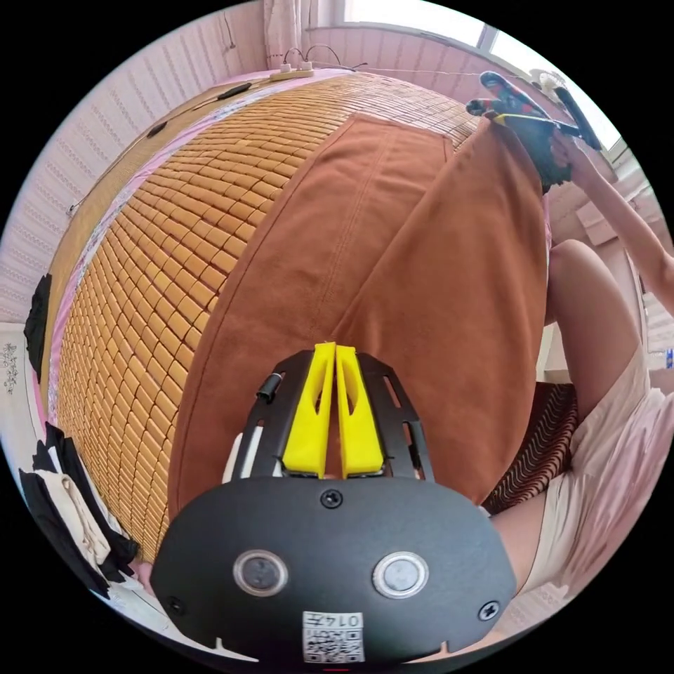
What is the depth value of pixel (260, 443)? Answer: 0.064 m
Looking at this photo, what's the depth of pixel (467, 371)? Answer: 0.177 m
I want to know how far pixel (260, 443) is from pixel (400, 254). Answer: 0.208 m
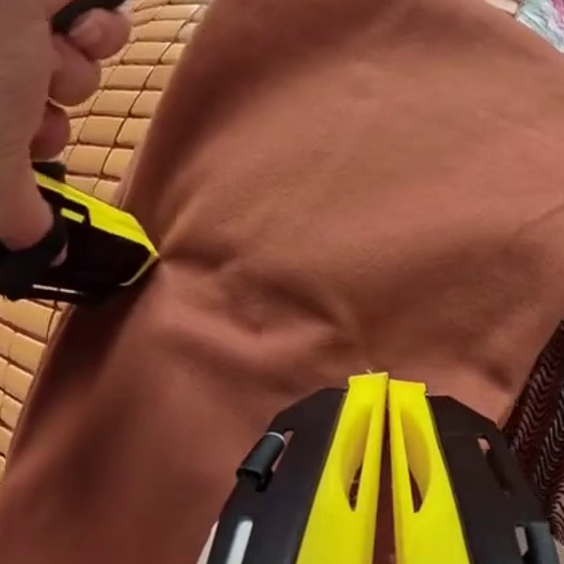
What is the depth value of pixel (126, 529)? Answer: 0.183 m
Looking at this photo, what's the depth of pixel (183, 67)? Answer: 0.212 m
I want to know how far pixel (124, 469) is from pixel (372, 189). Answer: 0.202 m
